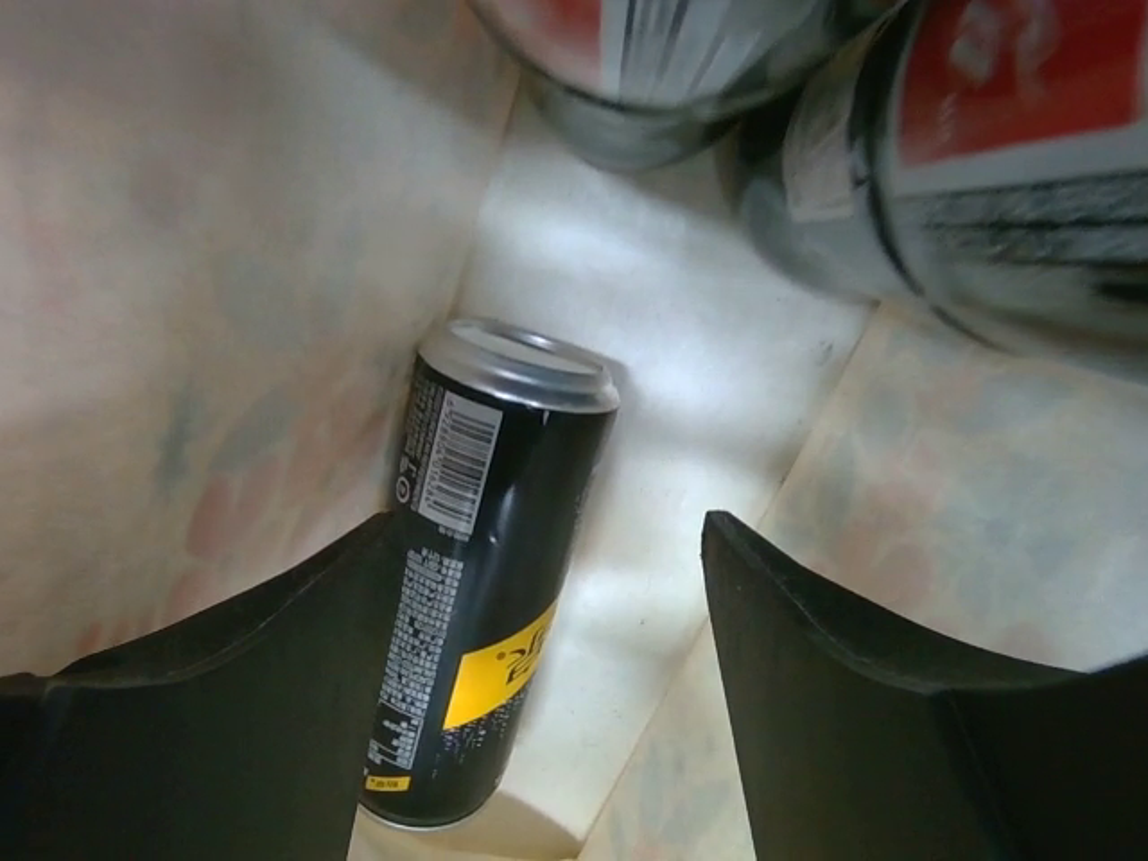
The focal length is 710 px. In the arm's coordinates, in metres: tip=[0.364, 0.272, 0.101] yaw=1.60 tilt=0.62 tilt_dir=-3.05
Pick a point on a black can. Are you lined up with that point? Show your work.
Black can: at (512, 408)
Where the gripper would land, going straight down: (560, 479)
Offset right in the picture ≈ -0.011 m
Offset up in the picture ≈ 0.020 m
Picture right, in the arm's axes = (cos(yaw), sin(yaw)) = (cos(1.60), sin(1.60)) = (-0.029, 1.000)
Picture up, in the arm's axes = (-sin(yaw), cos(yaw)) = (-1.000, -0.029)
Move = offset right × picture right + offset up × picture up = -0.011 × (-0.029, 1.000) + 0.020 × (-1.000, -0.029) = (-0.020, -0.012) m
Goal = tip + move = (0.364, 0.272) + (-0.020, -0.012) = (0.344, 0.260) m
Length of the move = √((-0.020)² + (-0.012)²) = 0.023 m
Lined up (within 0.02 m)? 0.023 ≥ 0.02, so no
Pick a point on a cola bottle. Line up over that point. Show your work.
Cola bottle: at (955, 171)
Where the gripper would land, going straight down: (560, 479)
Offset right in the picture ≈ 0.049 m
Offset up in the picture ≈ 0.065 m
Picture right, in the arm's axes = (cos(yaw), sin(yaw)) = (cos(1.60), sin(1.60)) = (-0.029, 1.000)
Picture up, in the arm's axes = (-sin(yaw), cos(yaw)) = (-1.000, -0.029)
Move = offset right × picture right + offset up × picture up = 0.049 × (-0.029, 1.000) + 0.065 × (-1.000, -0.029) = (-0.066, 0.047) m
Goal = tip + move = (0.364, 0.272) + (-0.066, 0.047) = (0.298, 0.319) m
Length of the move = √((-0.066)² + 0.047²) = 0.081 m
Already lined up (within 0.02 m)? 0.081 ≥ 0.02, so no
